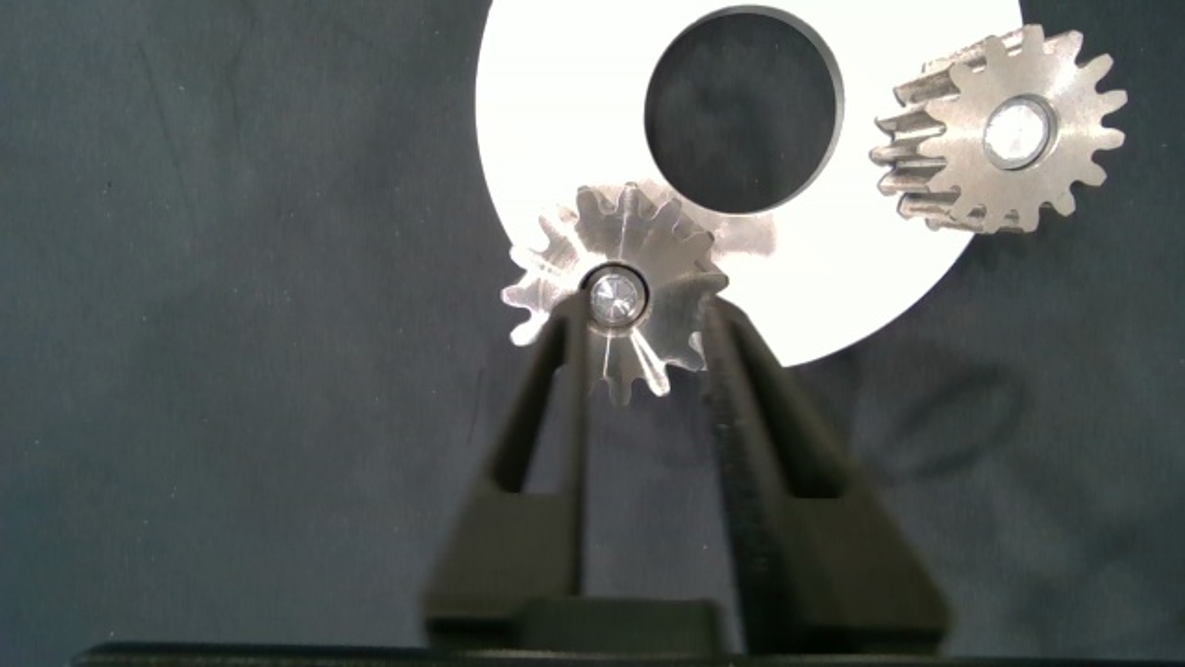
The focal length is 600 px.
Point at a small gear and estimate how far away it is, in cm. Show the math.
Pixel: (997, 132)
Opposite edges: (964, 50), (1038, 221)
Span in pixels = √((1038 - 964)² + (221 - 50)²) = 186 px
True span ≈ 4.2 cm
Distance from the camera = focal length × true span / span in pixels = 600 × 4.2 / 186 = 13.5 cm
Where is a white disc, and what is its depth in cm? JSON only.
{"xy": [828, 262], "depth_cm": 16.6}
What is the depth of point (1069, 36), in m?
0.127
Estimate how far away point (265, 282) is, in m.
0.174
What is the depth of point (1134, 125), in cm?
15.9
